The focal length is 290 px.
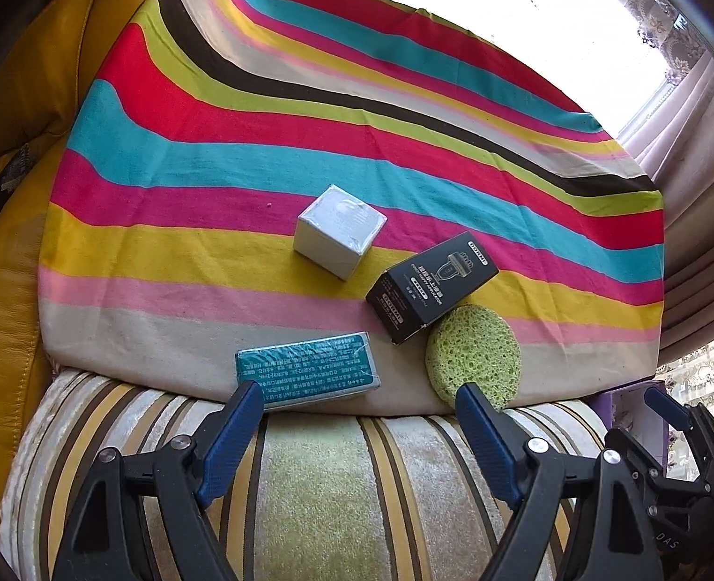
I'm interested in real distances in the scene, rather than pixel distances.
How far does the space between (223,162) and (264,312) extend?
0.484ft

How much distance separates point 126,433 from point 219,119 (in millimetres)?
292

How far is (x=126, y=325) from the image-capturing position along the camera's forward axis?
139 mm

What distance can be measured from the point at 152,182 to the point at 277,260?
141mm

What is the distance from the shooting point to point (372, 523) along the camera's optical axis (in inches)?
3.45

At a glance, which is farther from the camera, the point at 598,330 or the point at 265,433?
the point at 598,330

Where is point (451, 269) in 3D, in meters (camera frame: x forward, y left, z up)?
(0.173, -0.059, 0.013)

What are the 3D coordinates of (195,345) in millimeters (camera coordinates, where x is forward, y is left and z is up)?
(150, 96, -32)

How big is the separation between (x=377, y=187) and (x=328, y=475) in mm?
224

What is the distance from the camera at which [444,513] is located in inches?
3.69

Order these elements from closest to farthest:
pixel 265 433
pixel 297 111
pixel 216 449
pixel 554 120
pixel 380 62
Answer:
pixel 216 449, pixel 265 433, pixel 297 111, pixel 380 62, pixel 554 120

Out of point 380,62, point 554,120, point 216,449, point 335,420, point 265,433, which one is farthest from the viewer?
point 554,120

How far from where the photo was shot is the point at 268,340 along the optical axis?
0.164m

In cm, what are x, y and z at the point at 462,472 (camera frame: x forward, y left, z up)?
(11.6, -5.3, -9.0)

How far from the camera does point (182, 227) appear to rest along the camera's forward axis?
0.593 ft

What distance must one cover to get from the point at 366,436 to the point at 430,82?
0.561m

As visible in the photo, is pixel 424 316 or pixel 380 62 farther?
pixel 380 62

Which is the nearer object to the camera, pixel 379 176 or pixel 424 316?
pixel 424 316

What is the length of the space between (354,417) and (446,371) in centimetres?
6.2

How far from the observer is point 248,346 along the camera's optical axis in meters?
0.160

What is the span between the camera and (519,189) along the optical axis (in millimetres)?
332

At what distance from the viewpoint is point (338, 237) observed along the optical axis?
6.62 inches

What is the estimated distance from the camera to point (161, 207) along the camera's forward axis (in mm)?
183
